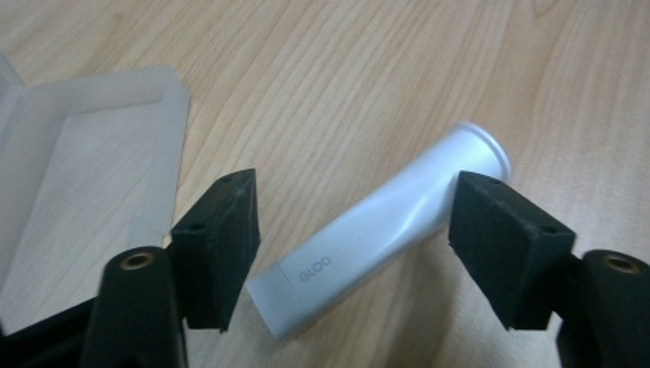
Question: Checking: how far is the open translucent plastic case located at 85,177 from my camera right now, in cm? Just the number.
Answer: 15.0

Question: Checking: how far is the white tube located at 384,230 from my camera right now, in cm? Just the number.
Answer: 10.7

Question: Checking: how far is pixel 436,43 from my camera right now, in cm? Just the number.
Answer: 15.8

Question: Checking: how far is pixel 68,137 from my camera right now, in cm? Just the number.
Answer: 16.1

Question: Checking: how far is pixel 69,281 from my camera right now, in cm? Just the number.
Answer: 12.9

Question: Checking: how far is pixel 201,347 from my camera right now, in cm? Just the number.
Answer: 11.2

